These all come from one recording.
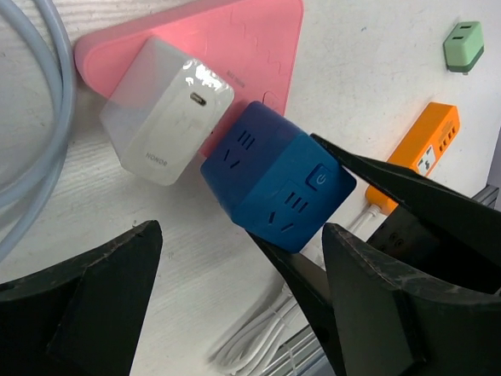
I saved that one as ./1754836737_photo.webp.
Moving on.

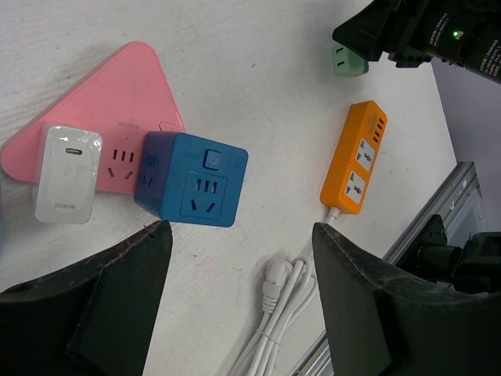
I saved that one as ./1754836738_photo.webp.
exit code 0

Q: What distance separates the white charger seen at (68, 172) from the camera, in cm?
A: 18.8 cm.
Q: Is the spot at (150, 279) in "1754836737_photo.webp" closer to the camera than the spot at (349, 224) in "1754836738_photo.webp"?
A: Yes.
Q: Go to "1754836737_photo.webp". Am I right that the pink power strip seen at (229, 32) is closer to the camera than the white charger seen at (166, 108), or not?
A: No.
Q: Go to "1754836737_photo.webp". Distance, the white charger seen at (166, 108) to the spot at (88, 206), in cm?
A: 11.0 cm.
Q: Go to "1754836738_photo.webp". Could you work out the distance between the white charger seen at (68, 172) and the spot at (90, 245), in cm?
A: 10.7 cm.
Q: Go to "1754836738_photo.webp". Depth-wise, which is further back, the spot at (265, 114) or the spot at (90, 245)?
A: The spot at (265, 114).
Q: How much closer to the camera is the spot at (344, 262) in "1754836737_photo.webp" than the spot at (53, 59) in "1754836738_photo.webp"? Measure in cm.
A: 14.8 cm.
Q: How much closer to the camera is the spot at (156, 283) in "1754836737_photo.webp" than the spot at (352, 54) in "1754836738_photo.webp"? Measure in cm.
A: 17.1 cm.
